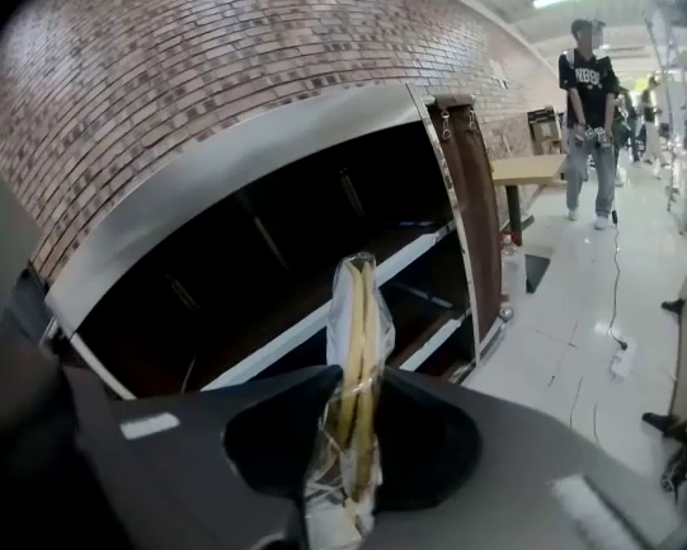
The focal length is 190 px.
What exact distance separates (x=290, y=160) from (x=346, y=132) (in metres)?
0.095

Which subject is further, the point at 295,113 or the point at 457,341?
the point at 457,341

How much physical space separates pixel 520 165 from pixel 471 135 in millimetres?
708

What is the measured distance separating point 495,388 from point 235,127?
1125 millimetres

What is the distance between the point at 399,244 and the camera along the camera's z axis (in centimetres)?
41.5

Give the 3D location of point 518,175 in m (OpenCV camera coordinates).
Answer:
(0.771, -0.448, 0.595)

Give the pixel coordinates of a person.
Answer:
[587, 114]

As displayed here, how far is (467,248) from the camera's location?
43.5cm

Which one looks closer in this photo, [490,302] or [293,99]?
[293,99]

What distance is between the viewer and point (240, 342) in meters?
0.373

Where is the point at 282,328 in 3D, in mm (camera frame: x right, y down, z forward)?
(-113, 98, 344)

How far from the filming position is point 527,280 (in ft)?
3.006

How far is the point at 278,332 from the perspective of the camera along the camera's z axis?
34.0cm

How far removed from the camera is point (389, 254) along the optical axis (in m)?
0.396

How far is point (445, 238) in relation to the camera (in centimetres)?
43.8

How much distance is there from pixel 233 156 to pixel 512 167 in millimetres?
1231

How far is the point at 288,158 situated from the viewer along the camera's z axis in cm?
22.3

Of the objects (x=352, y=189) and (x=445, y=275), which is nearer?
(x=445, y=275)

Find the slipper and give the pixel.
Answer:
(358, 319)
